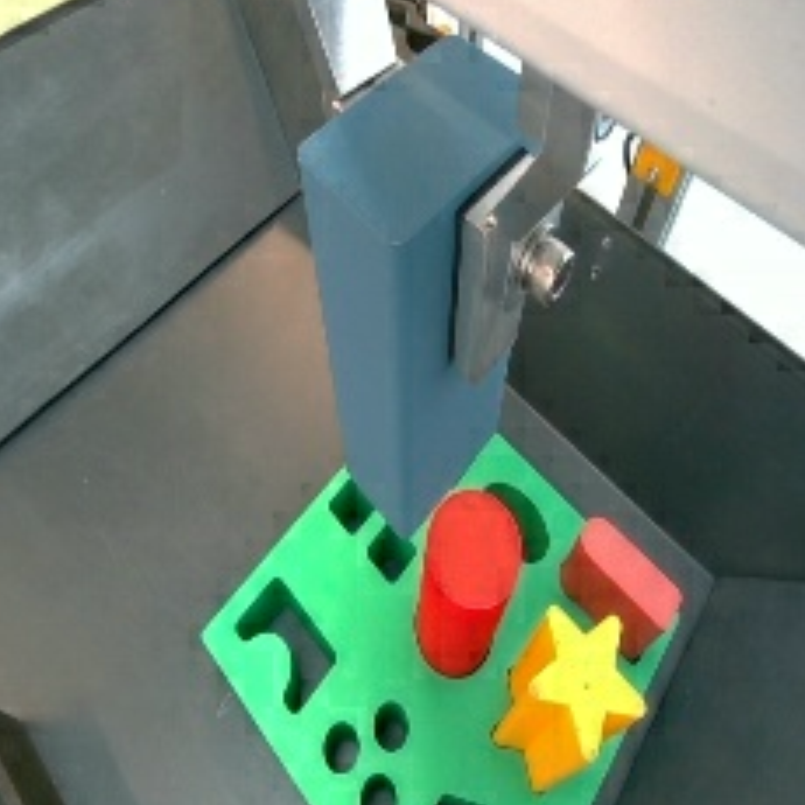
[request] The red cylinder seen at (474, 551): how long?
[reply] 10.4cm.
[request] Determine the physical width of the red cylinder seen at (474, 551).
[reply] 4.3cm.
